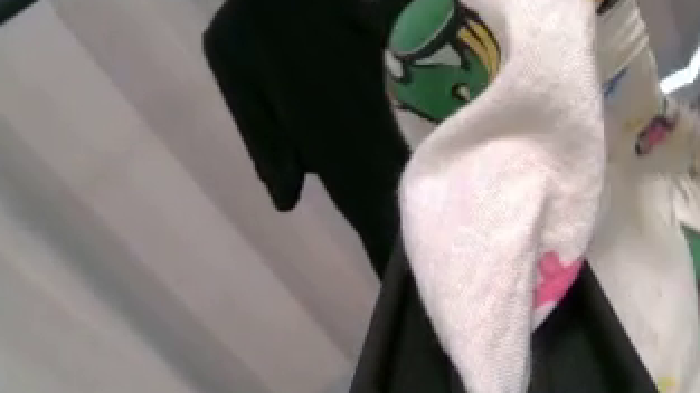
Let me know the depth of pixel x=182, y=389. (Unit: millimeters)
1342 millimeters
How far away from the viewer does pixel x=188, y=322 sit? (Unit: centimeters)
134.2 centimeters
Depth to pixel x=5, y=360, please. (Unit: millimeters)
1154 millimeters
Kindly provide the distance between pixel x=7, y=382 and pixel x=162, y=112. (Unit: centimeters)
48.3 centimeters
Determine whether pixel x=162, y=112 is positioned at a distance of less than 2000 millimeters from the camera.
yes
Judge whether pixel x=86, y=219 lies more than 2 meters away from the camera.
no
